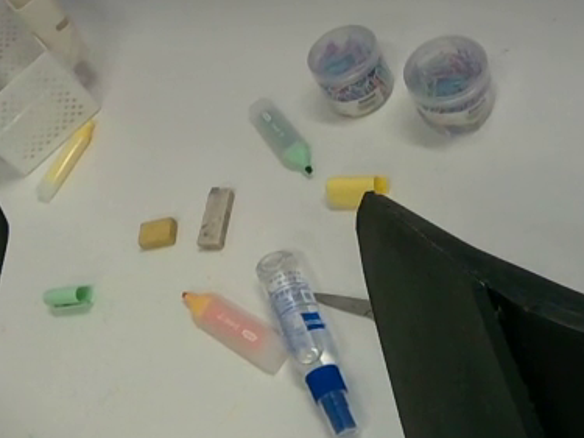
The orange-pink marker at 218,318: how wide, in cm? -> 3cm.
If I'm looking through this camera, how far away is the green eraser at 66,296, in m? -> 0.54m.
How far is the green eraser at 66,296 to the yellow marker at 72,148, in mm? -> 186mm.
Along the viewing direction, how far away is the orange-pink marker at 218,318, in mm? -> 460mm.
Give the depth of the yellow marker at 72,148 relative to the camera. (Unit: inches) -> 27in.
